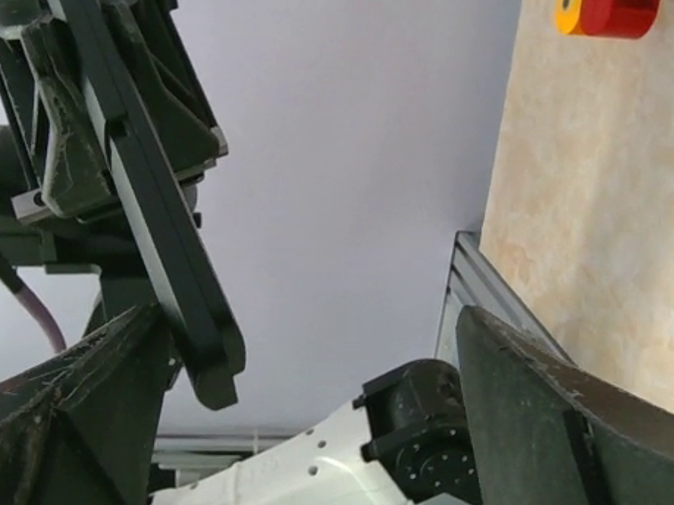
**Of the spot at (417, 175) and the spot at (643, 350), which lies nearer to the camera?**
the spot at (643, 350)

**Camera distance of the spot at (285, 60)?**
638 millimetres

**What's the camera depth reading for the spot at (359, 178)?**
697 millimetres

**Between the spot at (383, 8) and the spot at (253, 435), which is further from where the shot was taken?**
the spot at (253, 435)

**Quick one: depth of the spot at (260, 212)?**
699 millimetres

